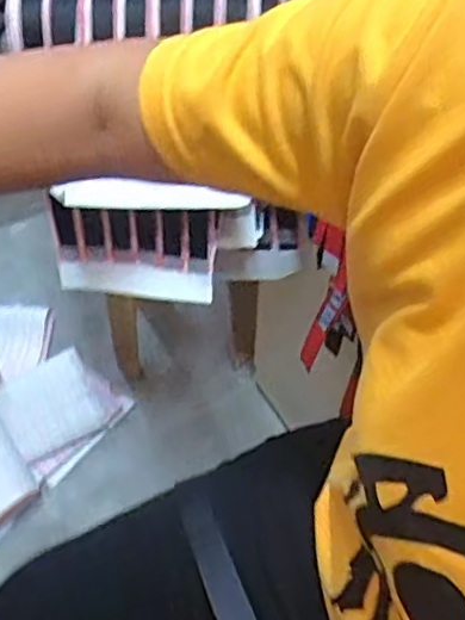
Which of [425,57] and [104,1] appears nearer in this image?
[425,57]

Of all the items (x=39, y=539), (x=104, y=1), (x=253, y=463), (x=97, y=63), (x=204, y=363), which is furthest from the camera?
(x=204, y=363)

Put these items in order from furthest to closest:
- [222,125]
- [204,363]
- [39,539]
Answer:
[204,363]
[39,539]
[222,125]

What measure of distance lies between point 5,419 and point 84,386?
0.509 feet

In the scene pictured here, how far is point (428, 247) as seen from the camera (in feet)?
0.878

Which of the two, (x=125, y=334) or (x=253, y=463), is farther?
(x=125, y=334)

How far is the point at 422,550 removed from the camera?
0.289 m

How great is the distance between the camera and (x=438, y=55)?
246mm

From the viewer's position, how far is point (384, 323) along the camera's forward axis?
0.305 metres

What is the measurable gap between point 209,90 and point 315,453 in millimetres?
373

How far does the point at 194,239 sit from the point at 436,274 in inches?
22.39

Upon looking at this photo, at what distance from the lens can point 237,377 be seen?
129.2 centimetres

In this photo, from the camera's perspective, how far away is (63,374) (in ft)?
4.067

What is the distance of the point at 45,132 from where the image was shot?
0.387 metres

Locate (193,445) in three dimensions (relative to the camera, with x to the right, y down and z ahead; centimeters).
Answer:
(-7.3, 25.3, 127.0)

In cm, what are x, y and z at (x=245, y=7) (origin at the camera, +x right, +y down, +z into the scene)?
(1.3, -32.4, 69.9)

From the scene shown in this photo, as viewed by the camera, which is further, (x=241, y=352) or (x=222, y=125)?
(x=241, y=352)

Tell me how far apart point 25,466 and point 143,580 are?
0.599m

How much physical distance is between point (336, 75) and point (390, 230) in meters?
0.072

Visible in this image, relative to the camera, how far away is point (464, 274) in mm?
259

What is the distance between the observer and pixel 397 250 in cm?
27.9

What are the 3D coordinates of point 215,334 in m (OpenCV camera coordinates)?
(-0.033, 0.046, 1.279)

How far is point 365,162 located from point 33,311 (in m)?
1.125
